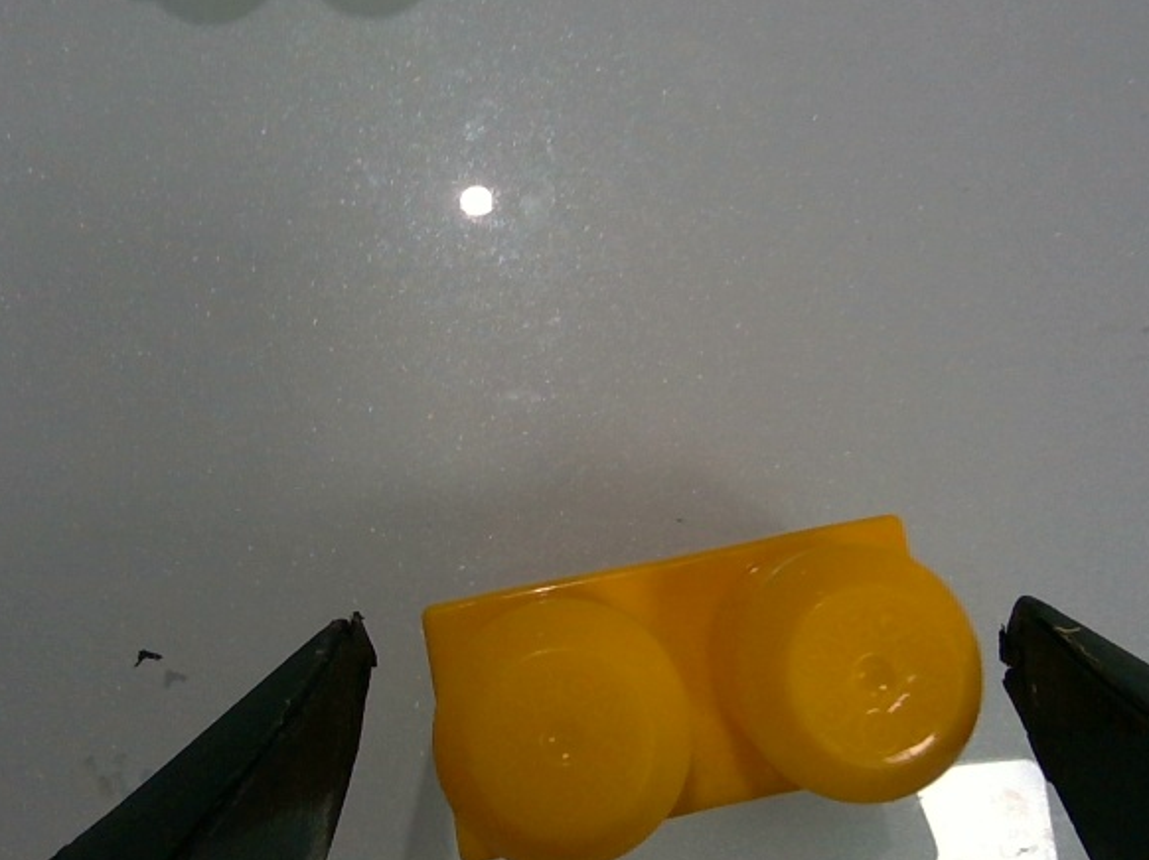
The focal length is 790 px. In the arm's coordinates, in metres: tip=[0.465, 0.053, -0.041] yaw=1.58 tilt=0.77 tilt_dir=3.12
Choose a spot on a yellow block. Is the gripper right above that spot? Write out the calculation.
Yellow block: pixel (618, 701)
Going straight down, the gripper lands at: (662, 607)
Offset right in the picture ≈ -0.007 m
Offset up in the picture ≈ -0.010 m
Picture right, in the arm's axes = (cos(yaw), sin(yaw)) = (cos(1.58), sin(1.58)) = (-0.009, 1.000)
Picture up, in the arm's axes = (-sin(yaw), cos(yaw)) = (-1.000, -0.009)
Move = offset right × picture right + offset up × picture up = -0.007 × (-0.009, 1.000) + (-0.010) × (-1.000, -0.009) = (0.010, -0.007) m
New position = tip + move = (0.465, 0.053) + (0.010, -0.007) = (0.475, 0.046) m
Distance to move = √(0.010² + (-0.007)²) = 0.012 m
Lined up (within 0.02 m)? 0.012 < 0.02, so yes
